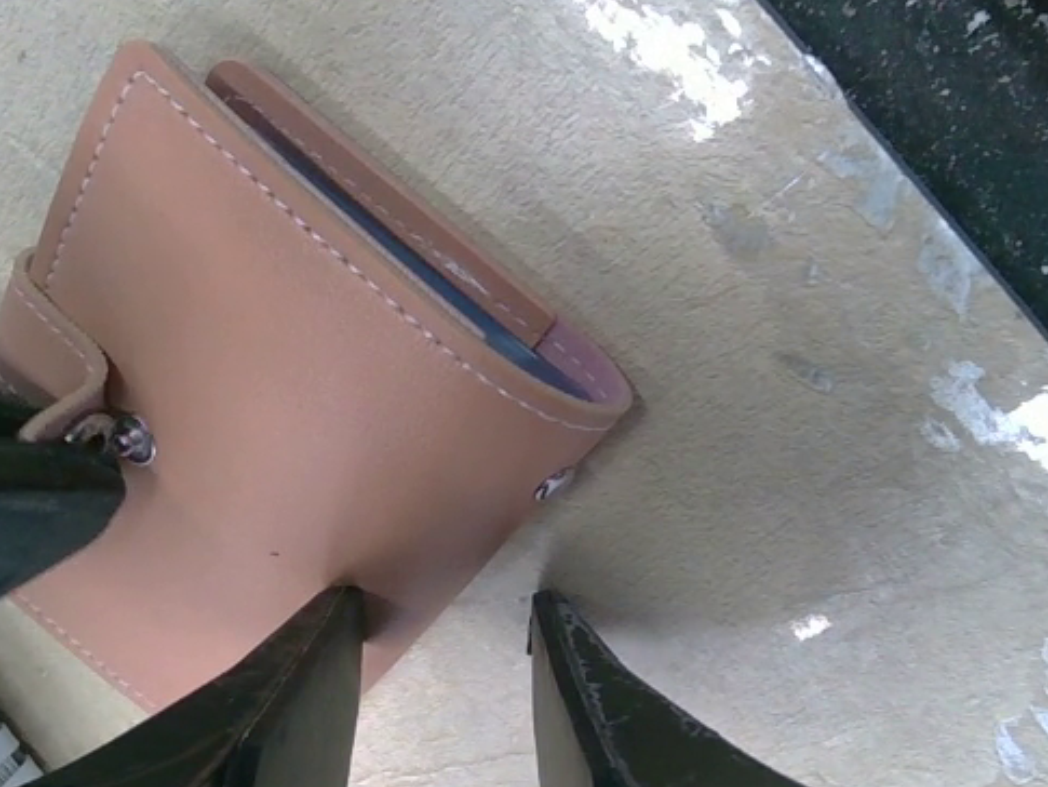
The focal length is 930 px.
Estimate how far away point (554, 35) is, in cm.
11.3
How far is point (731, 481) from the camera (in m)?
0.131
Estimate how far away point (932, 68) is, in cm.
11.6
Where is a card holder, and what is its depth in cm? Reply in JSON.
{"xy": [258, 323], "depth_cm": 12.4}
